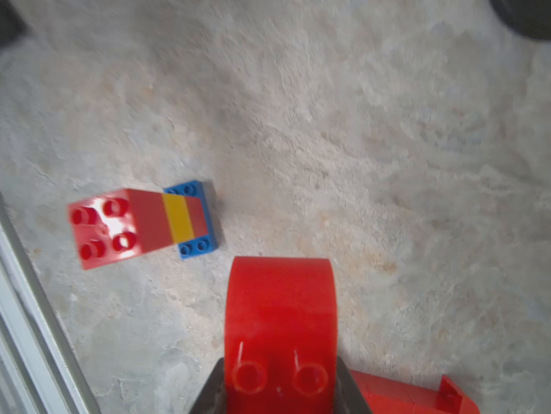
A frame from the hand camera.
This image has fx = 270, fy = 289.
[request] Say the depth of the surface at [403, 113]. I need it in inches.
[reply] approximately 10.4 inches
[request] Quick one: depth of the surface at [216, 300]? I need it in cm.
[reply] approximately 26.9 centimetres
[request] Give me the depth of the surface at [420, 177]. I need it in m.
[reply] approximately 0.263 metres
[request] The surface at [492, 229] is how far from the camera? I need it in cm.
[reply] approximately 26.0 centimetres
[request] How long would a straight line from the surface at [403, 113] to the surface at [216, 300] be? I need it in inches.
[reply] approximately 9.8 inches
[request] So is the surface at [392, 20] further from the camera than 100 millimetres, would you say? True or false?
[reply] true
